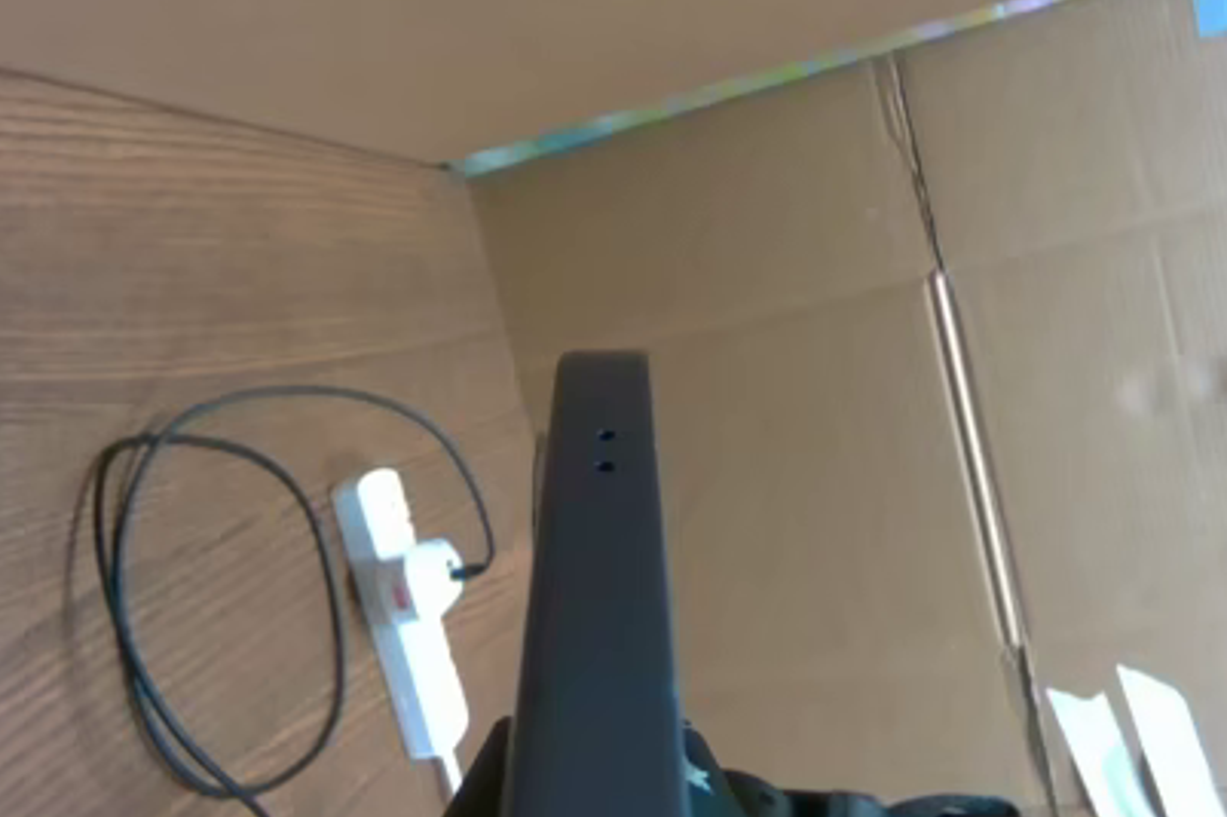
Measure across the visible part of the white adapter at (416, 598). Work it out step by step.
Real size ≈ 20.7 cm
Edge pixels: (377, 469), (459, 739)
Apparent size = sqrt((459 - 377)^2 + (739 - 469)^2) = 282 px
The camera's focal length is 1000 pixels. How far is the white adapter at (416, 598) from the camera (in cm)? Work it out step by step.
Distance = focal length * real size / apparent size = 1000 * 20.7 / 282 = 73.4 cm
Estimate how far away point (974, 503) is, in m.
0.979
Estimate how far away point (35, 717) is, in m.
0.433
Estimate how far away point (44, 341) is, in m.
0.482
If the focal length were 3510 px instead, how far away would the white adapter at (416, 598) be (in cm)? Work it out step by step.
Distance = focal length * real size / apparent size = 3510 * 20.7 / 282 = 257.6 cm
